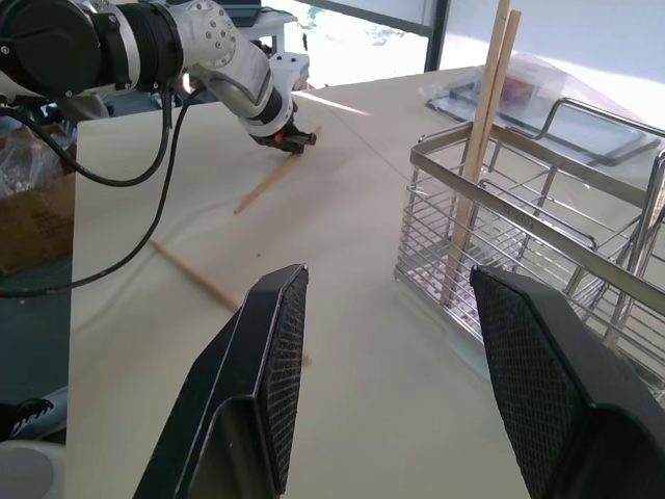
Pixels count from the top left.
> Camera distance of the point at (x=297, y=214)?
0.455 meters.
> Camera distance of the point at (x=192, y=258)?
0.398 meters.
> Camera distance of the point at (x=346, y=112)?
0.676 meters.
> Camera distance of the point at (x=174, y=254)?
0.402 meters.
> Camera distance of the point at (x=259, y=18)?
1.279 meters.
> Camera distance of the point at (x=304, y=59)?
0.506 meters.
